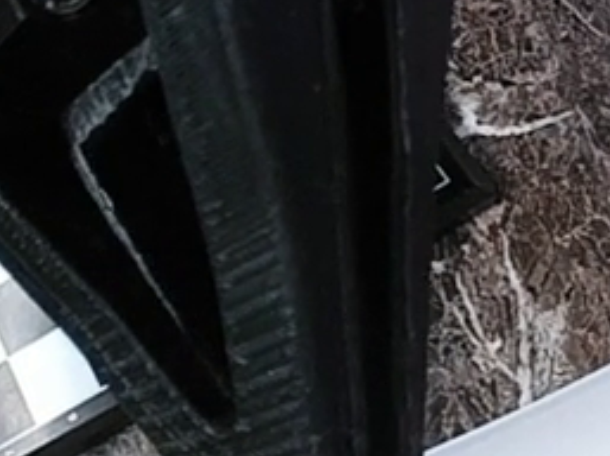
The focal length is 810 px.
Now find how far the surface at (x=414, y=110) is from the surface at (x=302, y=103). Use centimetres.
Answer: 2.2cm
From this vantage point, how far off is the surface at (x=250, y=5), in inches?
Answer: 2.6in
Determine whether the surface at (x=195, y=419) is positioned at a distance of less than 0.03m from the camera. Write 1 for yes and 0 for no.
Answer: 0
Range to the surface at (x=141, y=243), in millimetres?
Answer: 95mm
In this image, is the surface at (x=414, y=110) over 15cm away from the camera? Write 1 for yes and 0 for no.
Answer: 0
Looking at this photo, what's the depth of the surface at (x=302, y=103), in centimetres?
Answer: 7.2cm
